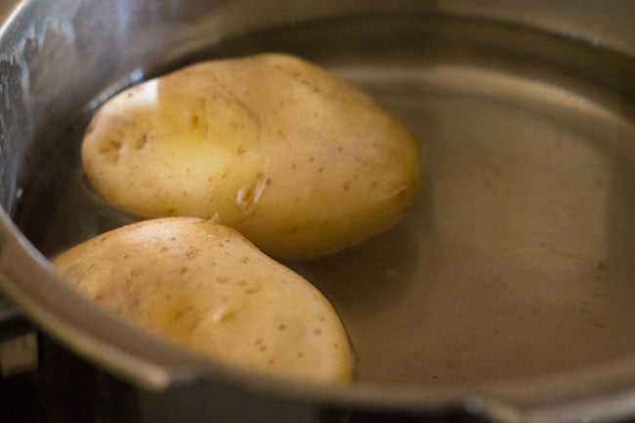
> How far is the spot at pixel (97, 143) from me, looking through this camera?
439 mm.
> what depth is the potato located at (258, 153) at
422 mm.
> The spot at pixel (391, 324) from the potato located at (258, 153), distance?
63 mm.
